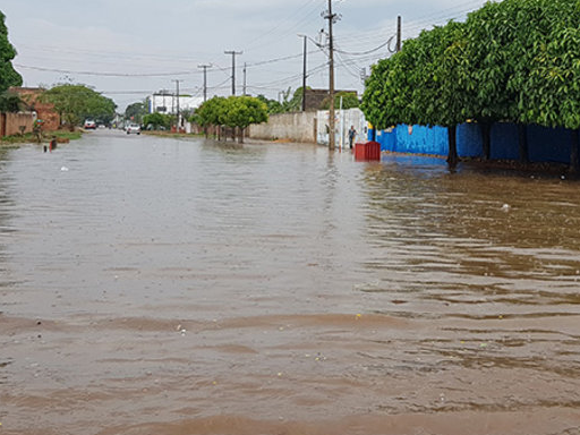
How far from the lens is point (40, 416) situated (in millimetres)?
4408

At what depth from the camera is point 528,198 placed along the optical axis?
17.4m

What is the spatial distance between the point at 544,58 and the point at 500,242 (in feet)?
45.4

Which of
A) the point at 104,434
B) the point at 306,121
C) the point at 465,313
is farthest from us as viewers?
the point at 306,121

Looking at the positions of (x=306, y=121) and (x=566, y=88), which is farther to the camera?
(x=306, y=121)

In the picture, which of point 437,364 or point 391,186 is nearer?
point 437,364

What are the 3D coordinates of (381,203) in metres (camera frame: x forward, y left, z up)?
(16.18, -1.63, 0.25)

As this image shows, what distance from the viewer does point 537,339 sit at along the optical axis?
578 centimetres

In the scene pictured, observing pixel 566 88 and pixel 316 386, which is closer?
pixel 316 386

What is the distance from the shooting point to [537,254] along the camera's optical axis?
9.57 m

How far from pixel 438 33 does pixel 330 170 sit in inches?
259

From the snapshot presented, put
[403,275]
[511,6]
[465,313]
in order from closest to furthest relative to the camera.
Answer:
1. [465,313]
2. [403,275]
3. [511,6]

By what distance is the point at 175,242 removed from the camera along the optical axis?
33.9ft

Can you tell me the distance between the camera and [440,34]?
3109 centimetres

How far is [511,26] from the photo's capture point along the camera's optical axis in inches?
1004

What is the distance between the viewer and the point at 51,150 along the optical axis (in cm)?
4432

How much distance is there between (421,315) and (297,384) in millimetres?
1904

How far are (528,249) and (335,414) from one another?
6.09 m

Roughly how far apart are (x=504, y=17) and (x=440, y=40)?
509 cm

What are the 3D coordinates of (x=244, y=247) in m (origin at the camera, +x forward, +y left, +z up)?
(10.00, 0.49, -0.32)

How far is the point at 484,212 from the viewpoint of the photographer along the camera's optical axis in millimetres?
14430

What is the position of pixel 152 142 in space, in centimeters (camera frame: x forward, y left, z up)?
(7178, 1047, 580)

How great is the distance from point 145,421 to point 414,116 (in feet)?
97.3
